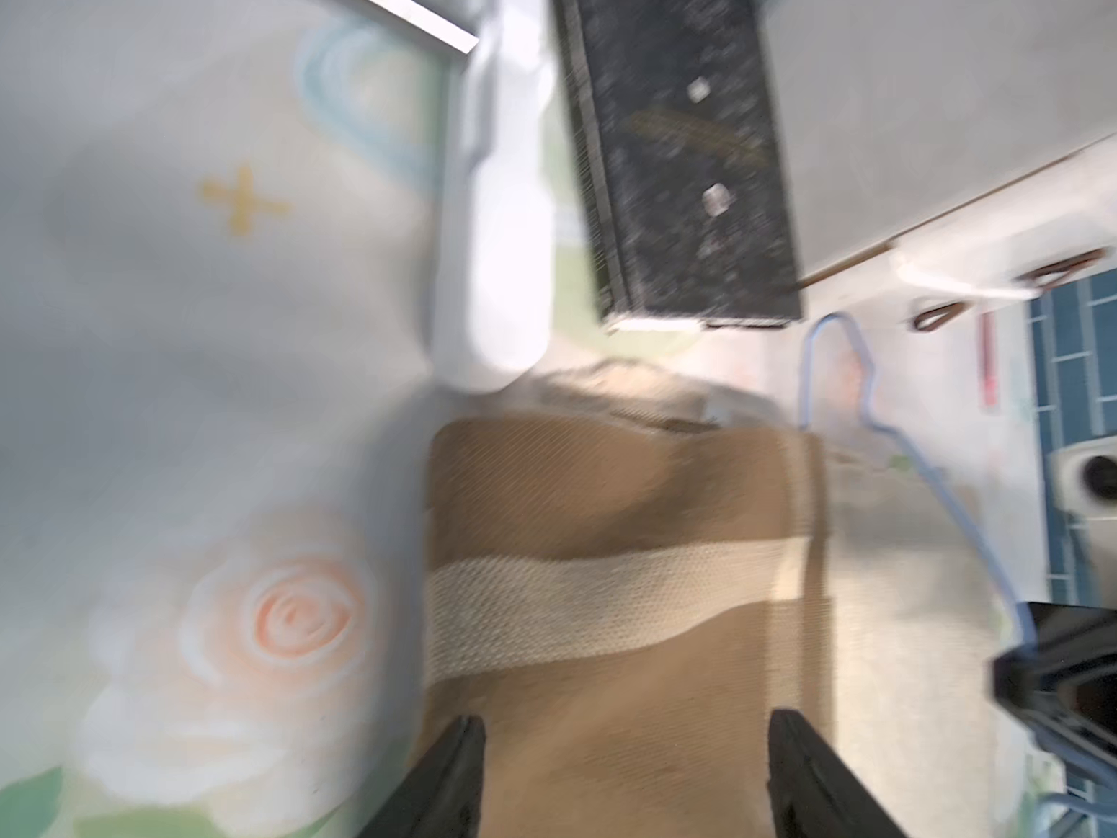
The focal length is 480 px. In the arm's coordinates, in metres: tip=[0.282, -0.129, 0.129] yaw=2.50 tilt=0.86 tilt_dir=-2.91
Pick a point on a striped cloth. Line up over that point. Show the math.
Striped cloth: pixel (630, 602)
Going straight down, the gripper lands at: (498, 651)
Error right in the image ≈ 0.048 m
Error up in the image ≈ 0.010 m
Image right, in the arm's axes = (cos(yaw), sin(yaw)) = (cos(2.50), sin(2.50)) = (-0.801, 0.598)
Image up, in the arm's axes = (-sin(yaw), cos(yaw)) = (-0.598, -0.801)
Move = error right × image right + error up × image up = 0.048 × (-0.801, 0.598) + 0.010 × (-0.598, -0.801) = (-0.044, 0.021) m
New position = tip + move = (0.282, -0.129) + (-0.044, 0.021) = (0.238, -0.108) m
Length of the move = √((-0.044)² + 0.021²) = 0.049 m
Already lined up (within 0.02 m)? 0.049 ≥ 0.02, so no
